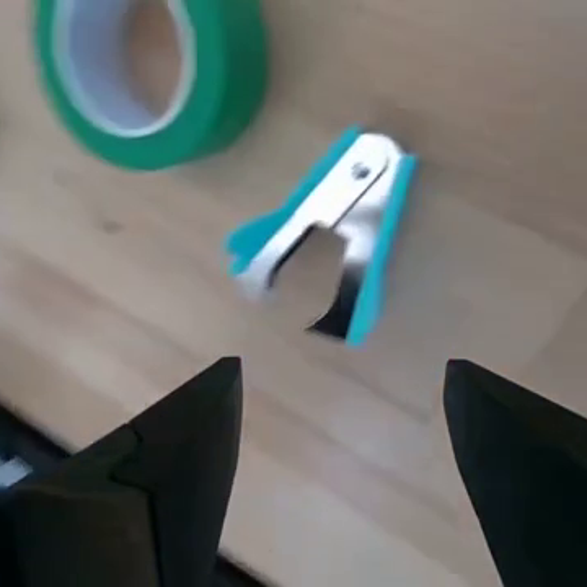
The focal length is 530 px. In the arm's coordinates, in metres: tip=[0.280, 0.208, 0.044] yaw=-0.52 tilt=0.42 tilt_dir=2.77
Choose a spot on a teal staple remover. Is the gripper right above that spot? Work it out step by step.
Teal staple remover: pixel (346, 201)
Spot straight below the gripper: (411, 283)
Offset right in the image ≈ -0.015 m
Offset up in the image ≈ 0.027 m
Image right, in the arm's axes = (cos(yaw), sin(yaw)) = (cos(-0.52), sin(-0.52)) = (0.868, -0.497)
Image up, in the arm's axes = (-sin(yaw), cos(yaw)) = (0.497, 0.868)
Move = offset right × image right + offset up × image up = -0.015 × (0.868, -0.497) + 0.027 × (0.497, 0.868) = (0.000, 0.031) m
New position = tip + move = (0.280, 0.208) + (0.000, 0.031) = (0.280, 0.239) m
Length of the move = √(0.000² + 0.031²) = 0.031 m
Lined up (within 0.02 m)? 0.031 ≥ 0.02, so no
